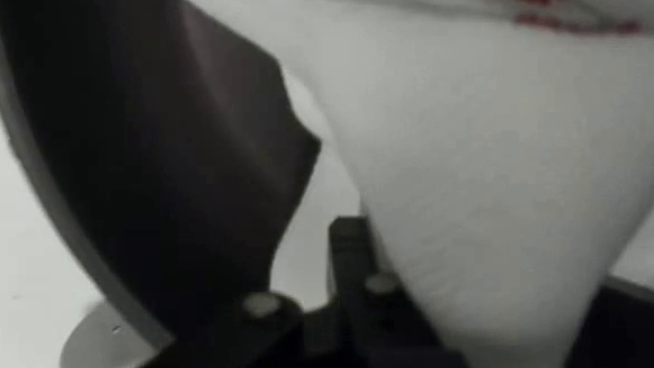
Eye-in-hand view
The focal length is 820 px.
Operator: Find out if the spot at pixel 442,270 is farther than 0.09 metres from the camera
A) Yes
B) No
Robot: A
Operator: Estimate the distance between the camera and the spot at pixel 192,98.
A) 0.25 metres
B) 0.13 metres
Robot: A
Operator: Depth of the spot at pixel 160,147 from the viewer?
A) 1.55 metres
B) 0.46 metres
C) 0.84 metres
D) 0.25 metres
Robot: D
